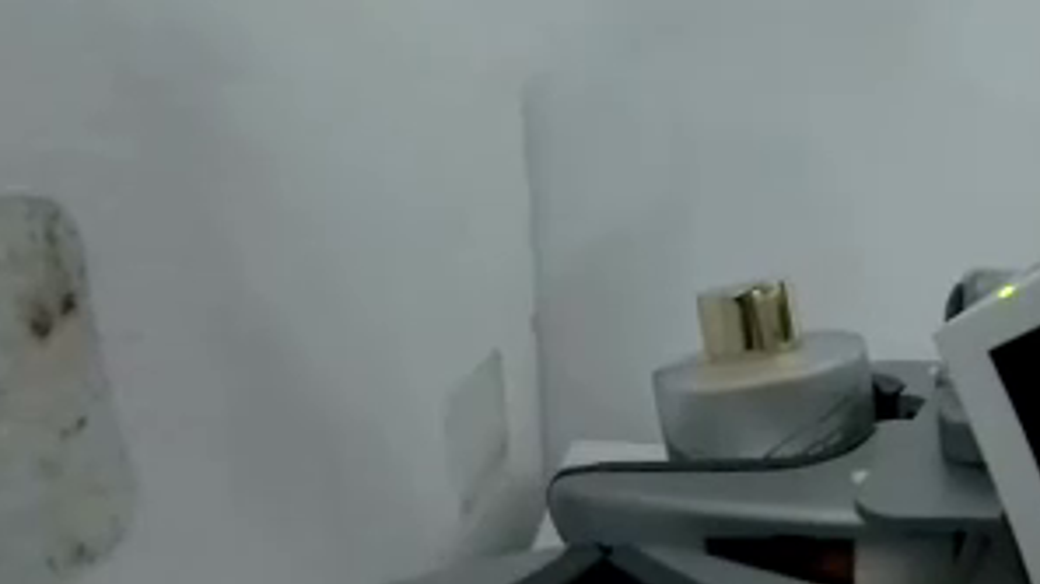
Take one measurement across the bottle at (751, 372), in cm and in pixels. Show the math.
Actual span ≈ 6.1 cm
Endpoints: (656, 372), (870, 372)
Span in the image = 870 - 656 = 214 px
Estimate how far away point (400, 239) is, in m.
0.16
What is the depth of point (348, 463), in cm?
13.1
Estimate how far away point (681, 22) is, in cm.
24.3
